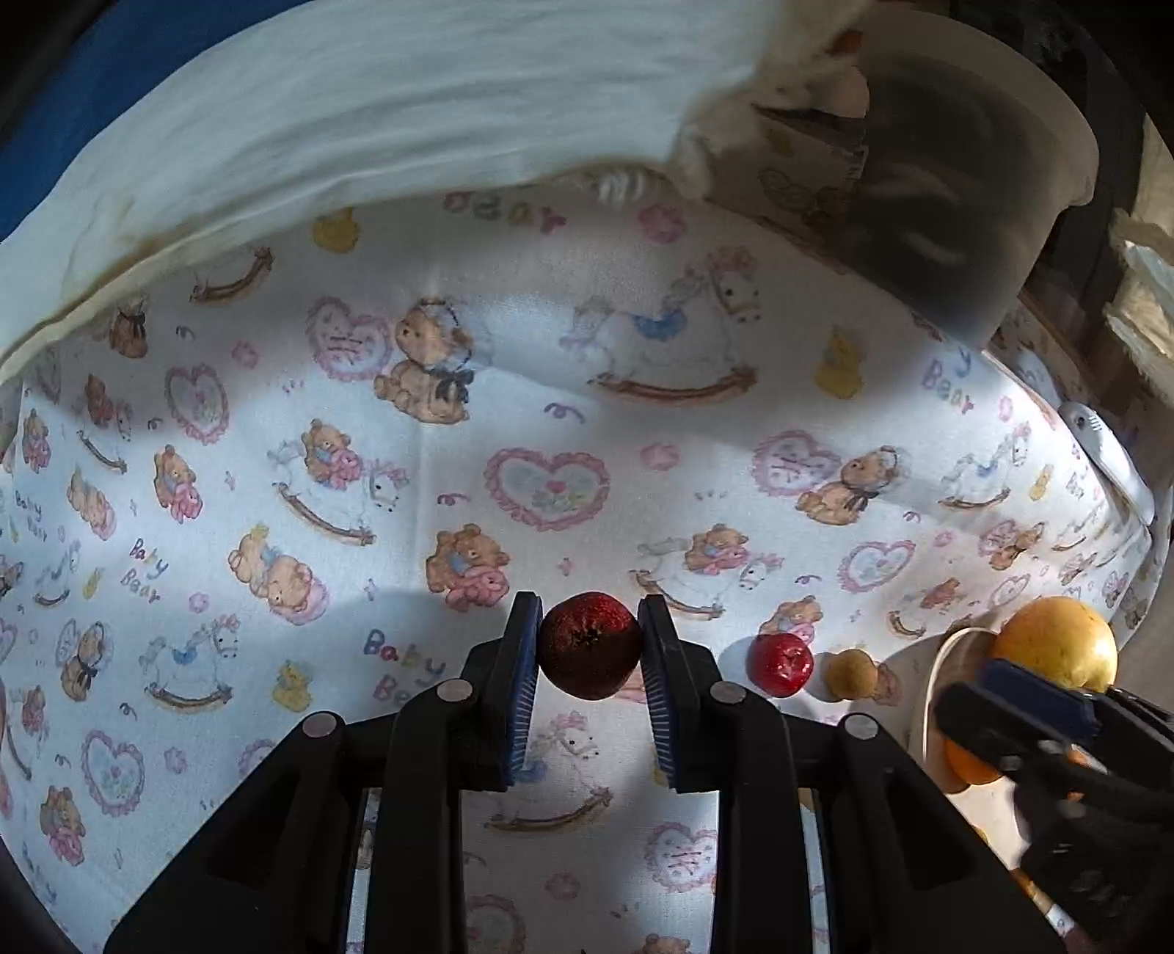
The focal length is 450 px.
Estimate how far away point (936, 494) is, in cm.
12.5
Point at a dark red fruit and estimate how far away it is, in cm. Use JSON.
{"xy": [590, 644], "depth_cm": 10.7}
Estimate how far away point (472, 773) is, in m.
0.066
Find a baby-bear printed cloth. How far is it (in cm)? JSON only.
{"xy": [513, 412], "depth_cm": 11.7}
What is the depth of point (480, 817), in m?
0.107
